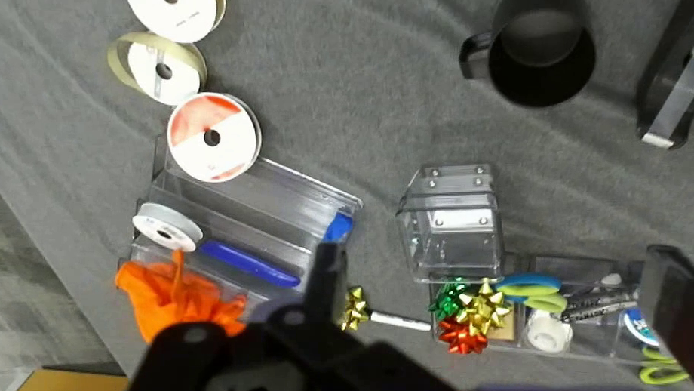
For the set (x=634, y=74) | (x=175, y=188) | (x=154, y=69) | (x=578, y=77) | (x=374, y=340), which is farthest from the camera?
(x=374, y=340)

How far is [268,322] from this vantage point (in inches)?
4.53

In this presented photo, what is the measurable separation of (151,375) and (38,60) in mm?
708

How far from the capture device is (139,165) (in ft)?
2.493

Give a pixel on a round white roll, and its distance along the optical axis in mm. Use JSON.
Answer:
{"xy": [548, 331], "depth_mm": 682}

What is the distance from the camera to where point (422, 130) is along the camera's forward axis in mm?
609

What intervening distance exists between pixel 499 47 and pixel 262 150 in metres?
0.319

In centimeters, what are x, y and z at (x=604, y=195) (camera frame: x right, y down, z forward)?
(28.6, -0.1, 59.2)

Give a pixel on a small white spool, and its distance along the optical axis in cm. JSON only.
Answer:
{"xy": [167, 225], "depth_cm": 70.3}

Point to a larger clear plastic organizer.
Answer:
[287, 185]

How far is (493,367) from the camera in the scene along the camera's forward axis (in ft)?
2.722

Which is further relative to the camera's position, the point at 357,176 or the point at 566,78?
the point at 357,176

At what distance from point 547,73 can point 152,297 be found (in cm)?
53.9

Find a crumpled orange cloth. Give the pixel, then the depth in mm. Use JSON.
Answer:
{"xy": [171, 301], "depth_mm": 715}

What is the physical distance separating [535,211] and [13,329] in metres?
2.870

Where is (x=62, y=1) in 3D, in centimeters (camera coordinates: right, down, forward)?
(-30.8, -21.1, 63.8)

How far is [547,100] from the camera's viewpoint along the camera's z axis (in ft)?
1.533

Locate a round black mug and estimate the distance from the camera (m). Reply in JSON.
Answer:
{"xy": [543, 44], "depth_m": 0.487}

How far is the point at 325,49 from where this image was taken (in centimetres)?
58.4

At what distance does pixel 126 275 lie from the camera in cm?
74.1

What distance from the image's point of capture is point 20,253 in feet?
7.780

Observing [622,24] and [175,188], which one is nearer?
[622,24]

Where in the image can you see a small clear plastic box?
(450, 234)
